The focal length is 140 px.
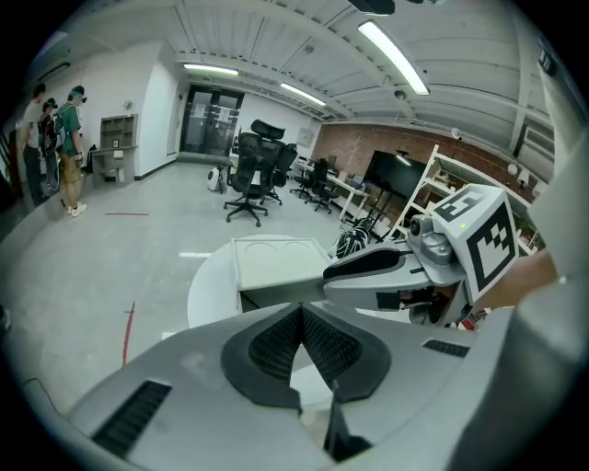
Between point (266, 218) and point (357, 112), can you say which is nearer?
point (266, 218)

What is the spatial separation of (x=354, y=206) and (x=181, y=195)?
3571mm

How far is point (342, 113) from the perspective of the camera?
10.232ft

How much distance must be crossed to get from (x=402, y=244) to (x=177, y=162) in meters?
5.36

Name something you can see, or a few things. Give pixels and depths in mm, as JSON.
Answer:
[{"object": "box", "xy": [276, 266], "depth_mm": 299}]

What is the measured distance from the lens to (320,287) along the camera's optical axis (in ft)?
1.15

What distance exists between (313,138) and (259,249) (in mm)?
5738

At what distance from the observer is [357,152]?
3221 mm

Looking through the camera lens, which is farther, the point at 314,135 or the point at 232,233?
the point at 314,135

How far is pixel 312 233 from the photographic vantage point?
6.774 ft

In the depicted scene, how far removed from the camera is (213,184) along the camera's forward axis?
2160 mm

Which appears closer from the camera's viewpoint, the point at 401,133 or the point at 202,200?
the point at 202,200

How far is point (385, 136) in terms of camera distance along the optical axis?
252.6 centimetres

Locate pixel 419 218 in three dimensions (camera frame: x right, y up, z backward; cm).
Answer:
(12.8, 1.9, -11.9)

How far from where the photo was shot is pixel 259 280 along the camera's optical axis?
0.25m

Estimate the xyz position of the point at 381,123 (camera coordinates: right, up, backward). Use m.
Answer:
(1.992, 2.673, -2.468)

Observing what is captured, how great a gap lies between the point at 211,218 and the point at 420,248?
1.89m

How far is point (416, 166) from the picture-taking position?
1749 millimetres
